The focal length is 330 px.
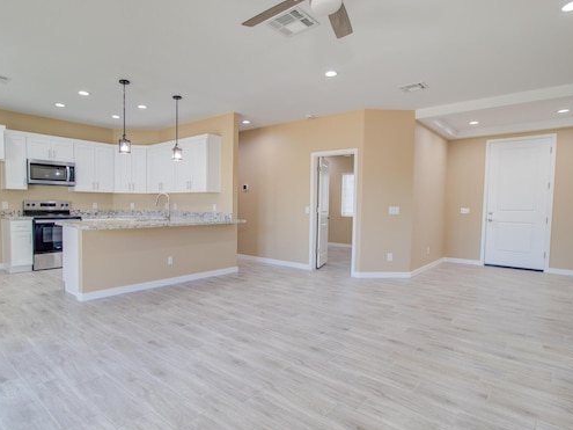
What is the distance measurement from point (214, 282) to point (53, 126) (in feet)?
14.4

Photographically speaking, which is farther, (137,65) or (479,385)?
(137,65)

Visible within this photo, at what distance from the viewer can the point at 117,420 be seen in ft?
5.85

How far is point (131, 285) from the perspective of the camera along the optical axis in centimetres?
432

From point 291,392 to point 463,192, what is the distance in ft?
21.6

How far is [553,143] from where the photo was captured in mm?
6548

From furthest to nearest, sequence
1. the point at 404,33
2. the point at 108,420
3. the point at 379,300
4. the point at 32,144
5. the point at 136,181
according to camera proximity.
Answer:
1. the point at 136,181
2. the point at 32,144
3. the point at 379,300
4. the point at 404,33
5. the point at 108,420

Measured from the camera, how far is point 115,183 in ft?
21.9

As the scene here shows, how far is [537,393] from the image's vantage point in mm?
2402

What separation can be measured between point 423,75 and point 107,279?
15.2 ft

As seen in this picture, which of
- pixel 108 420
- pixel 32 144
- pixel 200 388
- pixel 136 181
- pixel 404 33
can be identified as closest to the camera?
pixel 108 420

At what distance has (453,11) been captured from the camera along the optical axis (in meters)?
2.81

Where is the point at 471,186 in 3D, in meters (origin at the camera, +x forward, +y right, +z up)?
(7.32, 3.79, 0.59)

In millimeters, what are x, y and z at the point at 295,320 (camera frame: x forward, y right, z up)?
(3531, 84, -1130)

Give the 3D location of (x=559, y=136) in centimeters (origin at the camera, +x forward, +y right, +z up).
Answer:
(649, 483, 139)

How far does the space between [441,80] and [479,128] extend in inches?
124

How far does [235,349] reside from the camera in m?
2.77

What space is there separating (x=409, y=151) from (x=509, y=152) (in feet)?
8.81

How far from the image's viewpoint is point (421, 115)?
5.59m

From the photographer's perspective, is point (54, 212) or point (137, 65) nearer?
point (137, 65)

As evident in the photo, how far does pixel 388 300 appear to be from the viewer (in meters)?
4.41

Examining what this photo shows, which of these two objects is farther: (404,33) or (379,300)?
(379,300)

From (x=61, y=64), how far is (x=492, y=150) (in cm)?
753
